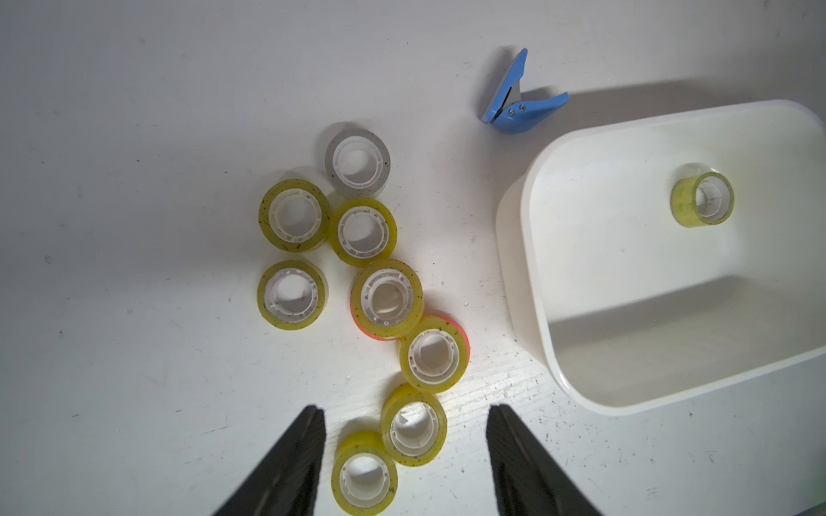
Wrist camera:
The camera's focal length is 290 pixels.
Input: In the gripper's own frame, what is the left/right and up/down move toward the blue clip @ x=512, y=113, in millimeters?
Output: 78mm to the right, then 77mm up
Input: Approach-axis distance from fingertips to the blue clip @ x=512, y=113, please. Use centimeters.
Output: around 17.8cm
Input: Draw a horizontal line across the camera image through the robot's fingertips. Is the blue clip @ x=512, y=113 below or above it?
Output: above
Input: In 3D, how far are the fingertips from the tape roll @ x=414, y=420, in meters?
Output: around 0.146m
